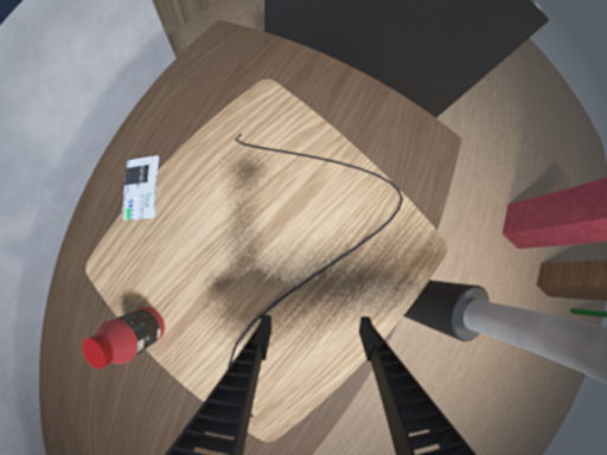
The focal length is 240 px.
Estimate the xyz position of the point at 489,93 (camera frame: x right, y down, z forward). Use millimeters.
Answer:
(1384, -1004, 1239)

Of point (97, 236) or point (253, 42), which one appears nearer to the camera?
point (97, 236)

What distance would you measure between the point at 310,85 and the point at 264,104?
0.076m

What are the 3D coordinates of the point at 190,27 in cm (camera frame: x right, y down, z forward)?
(-69.9, -123.3, 102.4)

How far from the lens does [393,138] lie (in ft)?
1.069

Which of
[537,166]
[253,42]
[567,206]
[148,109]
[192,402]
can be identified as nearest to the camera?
[192,402]

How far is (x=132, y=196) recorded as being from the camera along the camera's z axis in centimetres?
27.1

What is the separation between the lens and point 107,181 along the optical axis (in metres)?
0.270

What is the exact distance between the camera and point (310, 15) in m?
0.414

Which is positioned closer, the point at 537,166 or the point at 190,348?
the point at 190,348

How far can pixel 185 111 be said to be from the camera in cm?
29.5

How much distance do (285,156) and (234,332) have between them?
229mm

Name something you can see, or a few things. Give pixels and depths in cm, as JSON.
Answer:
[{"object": "bottle", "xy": [123, 338], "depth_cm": 17.1}, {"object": "card", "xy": [140, 188], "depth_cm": 27.3}]

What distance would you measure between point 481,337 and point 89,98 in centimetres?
184.7

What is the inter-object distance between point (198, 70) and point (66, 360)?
534mm

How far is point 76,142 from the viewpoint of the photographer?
13.85 inches

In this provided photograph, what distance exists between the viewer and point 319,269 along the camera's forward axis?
0.290m

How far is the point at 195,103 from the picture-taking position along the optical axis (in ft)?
0.976
